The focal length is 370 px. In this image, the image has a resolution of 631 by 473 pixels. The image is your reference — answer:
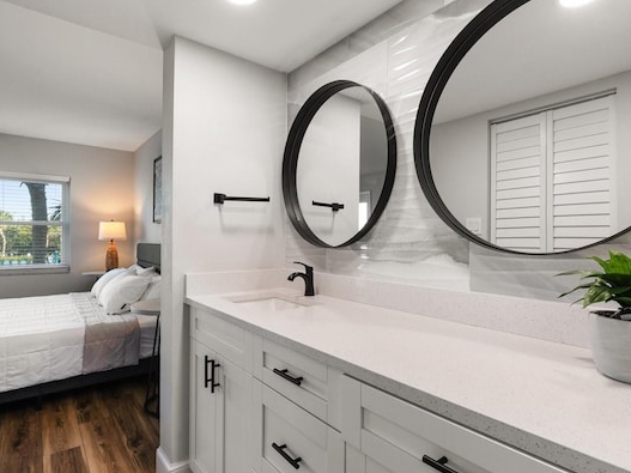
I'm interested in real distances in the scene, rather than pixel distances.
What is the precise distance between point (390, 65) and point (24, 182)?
5.04 meters

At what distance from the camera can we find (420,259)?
1481mm

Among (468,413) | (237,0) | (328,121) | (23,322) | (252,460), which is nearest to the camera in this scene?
(468,413)

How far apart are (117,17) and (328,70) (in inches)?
39.6

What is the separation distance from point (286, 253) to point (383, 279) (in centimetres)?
74

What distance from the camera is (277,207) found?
2.17 metres

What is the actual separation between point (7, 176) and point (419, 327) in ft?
17.4

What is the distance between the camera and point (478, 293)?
49.9 inches

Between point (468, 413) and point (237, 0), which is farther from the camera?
point (237, 0)

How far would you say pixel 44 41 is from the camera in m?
2.30

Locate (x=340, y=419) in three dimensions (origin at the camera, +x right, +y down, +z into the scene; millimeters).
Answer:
(65, 467, 926)

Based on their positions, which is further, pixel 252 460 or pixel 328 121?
pixel 328 121

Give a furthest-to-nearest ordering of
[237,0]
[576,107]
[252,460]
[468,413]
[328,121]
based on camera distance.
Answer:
[328,121], [237,0], [252,460], [576,107], [468,413]

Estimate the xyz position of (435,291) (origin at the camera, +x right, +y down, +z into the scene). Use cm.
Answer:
(46, 21, 140)

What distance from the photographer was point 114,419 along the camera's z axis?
2.45m

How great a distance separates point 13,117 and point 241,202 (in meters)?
3.40

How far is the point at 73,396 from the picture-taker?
2.80m

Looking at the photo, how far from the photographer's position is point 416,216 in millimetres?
1502

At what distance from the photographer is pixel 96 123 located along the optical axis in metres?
4.02

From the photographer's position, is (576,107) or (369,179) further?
(369,179)

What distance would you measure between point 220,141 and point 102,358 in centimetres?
188

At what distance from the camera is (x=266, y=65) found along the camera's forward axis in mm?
2117

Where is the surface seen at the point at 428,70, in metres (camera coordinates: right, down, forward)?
(0.45, -0.66, 1.45)
